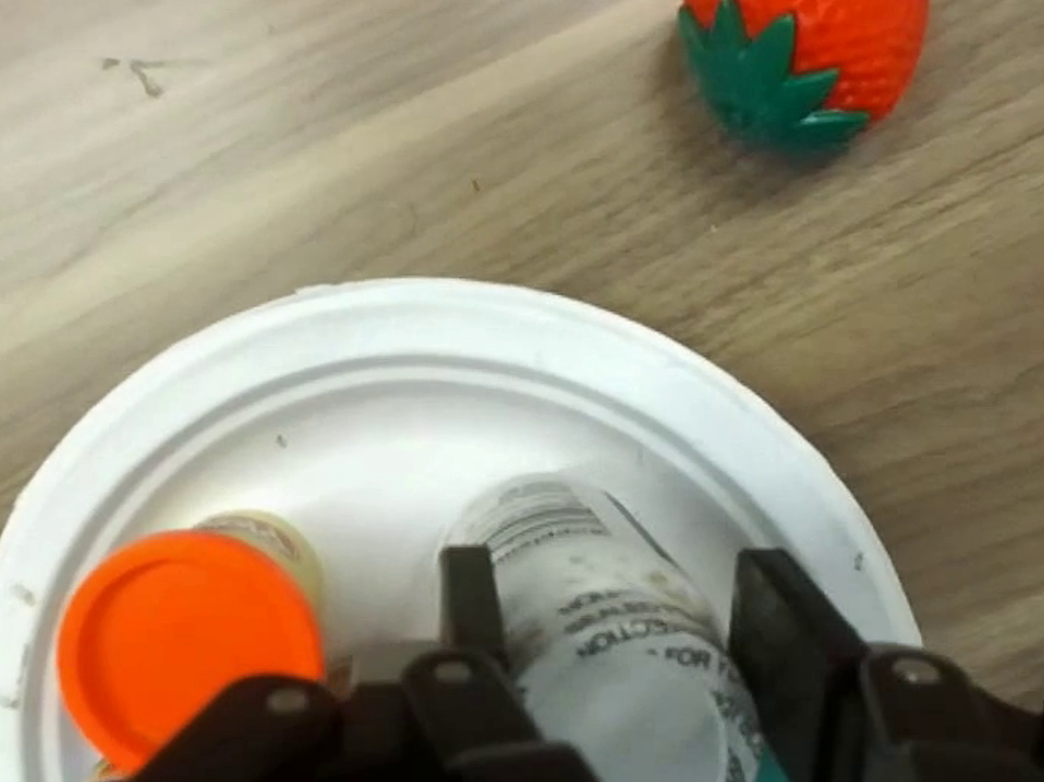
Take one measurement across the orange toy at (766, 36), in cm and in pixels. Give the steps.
Physical size ≈ 4.3 cm
Opposite edges: (678, 36), (923, 36)
Size in pixels = 923 − 678 = 245 px
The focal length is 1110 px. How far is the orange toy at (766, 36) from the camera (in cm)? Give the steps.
Distance from the camera = focal length × physical size / size in pixels = 1110 × 4.3 / 245 = 19.5 cm
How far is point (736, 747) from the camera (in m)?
0.158
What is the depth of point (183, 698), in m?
0.216
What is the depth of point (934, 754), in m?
0.103
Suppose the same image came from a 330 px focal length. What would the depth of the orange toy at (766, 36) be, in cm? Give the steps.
Distance from the camera = focal length × physical size / size in pixels = 330 × 4.3 / 245 = 5.8 cm
